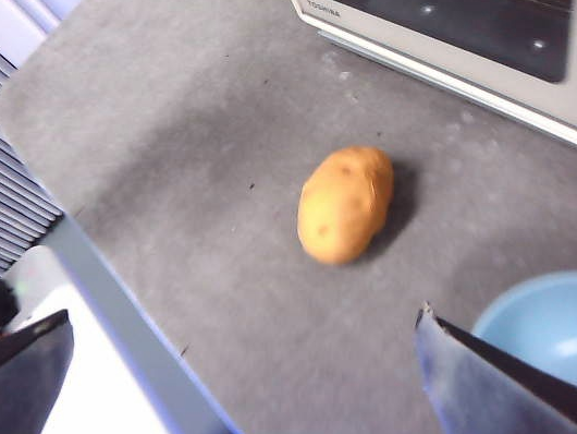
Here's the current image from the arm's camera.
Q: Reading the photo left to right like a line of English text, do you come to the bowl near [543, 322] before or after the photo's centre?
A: After
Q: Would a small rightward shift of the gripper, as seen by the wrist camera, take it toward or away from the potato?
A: Toward
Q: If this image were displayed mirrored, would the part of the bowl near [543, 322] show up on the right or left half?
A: Left
